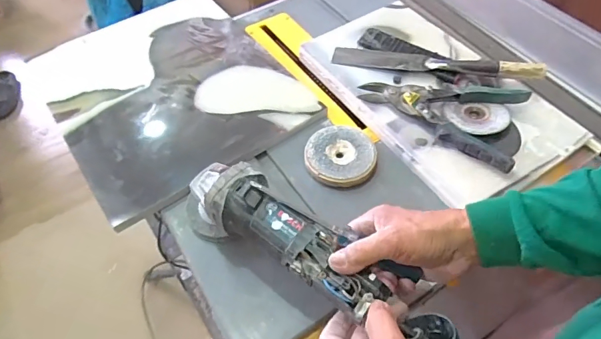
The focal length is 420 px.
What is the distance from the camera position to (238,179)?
0.469 m

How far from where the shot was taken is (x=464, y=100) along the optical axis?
0.621 metres

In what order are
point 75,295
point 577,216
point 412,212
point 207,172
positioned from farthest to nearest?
point 75,295 → point 207,172 → point 412,212 → point 577,216

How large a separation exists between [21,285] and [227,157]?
51.14 inches

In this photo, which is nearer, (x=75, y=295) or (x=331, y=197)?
(x=331, y=197)

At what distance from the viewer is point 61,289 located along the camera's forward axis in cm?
138.9

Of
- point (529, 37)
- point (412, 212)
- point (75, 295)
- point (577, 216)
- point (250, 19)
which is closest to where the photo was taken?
point (577, 216)

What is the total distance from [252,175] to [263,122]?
184 millimetres

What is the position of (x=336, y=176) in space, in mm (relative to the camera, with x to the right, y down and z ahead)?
(50, 10, 575)

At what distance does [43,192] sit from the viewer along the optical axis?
166.5 centimetres

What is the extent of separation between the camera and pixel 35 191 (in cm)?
166.6

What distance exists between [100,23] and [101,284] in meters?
0.860

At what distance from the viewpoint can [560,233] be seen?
1.201ft

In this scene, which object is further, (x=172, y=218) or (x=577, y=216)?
(x=172, y=218)

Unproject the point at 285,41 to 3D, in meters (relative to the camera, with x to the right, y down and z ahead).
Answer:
(-0.028, -0.243, 0.790)

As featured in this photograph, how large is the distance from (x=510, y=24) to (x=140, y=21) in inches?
26.96

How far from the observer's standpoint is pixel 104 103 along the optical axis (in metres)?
0.666

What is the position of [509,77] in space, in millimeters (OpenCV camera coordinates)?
(318, -140, 635)

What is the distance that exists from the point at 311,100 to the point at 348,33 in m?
0.163

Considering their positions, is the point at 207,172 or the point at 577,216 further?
the point at 207,172

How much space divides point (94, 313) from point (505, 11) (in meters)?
1.408

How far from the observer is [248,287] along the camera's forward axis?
514mm

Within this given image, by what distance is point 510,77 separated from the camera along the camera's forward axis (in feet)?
2.084
